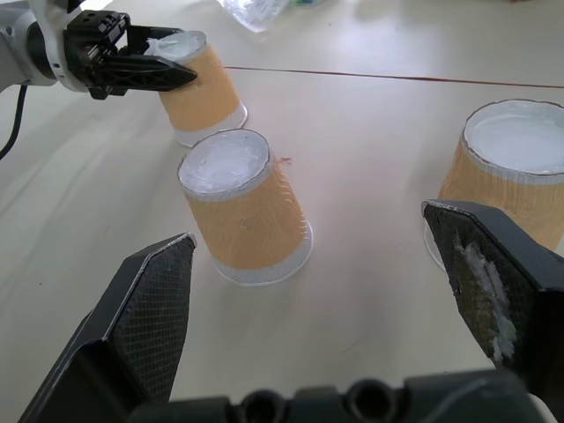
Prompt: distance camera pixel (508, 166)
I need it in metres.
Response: 0.157

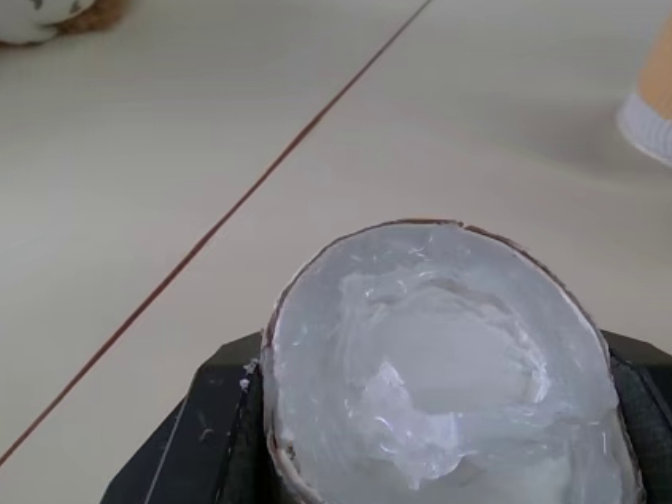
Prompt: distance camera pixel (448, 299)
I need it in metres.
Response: 0.085

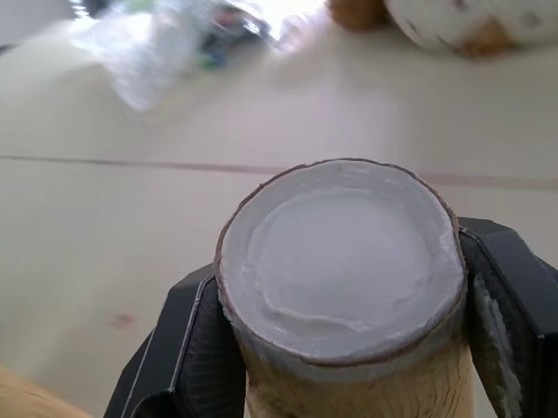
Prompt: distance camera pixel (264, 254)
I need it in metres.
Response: 0.082

